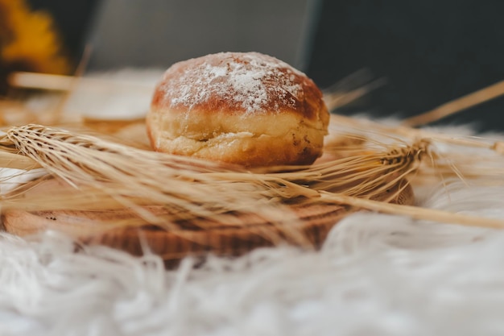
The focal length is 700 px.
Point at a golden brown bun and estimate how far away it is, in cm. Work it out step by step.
Pixel: (238, 110)
Opposite edges: (151, 104), (328, 118)
Size in pixels = √((328 - 151)² + (118 - 104)²) = 178 px
Actual size ≈ 8.8 cm
Distance from the camera = focal length · actual size / size in pixels = 700 · 8.8 / 178 = 34.6 cm
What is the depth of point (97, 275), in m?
0.290
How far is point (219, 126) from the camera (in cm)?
34.1
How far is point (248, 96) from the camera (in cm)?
33.8
